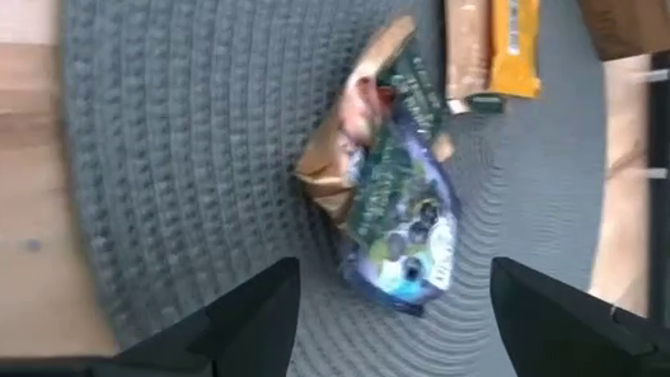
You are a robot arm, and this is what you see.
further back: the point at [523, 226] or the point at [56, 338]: the point at [523, 226]
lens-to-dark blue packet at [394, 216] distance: 14.3 cm
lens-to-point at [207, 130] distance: 11.0 cm
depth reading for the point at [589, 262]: 31.5 cm
